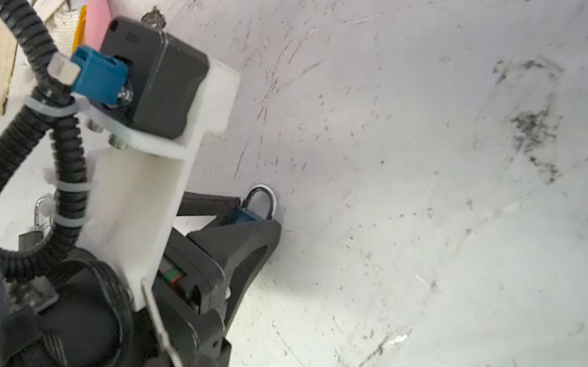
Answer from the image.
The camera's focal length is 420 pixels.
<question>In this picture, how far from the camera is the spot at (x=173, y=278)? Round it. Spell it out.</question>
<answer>Sixteen centimetres.</answer>
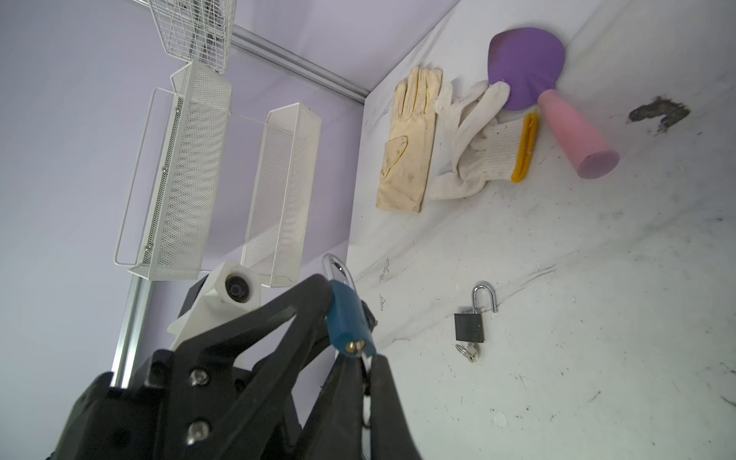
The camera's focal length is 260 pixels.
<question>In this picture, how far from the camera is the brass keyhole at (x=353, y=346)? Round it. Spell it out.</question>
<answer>Ten centimetres.</answer>
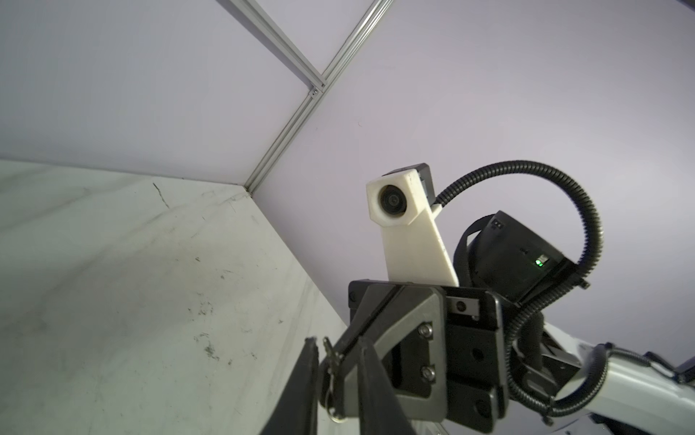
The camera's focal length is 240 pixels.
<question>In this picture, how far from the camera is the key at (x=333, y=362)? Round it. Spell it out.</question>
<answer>Eleven centimetres.</answer>
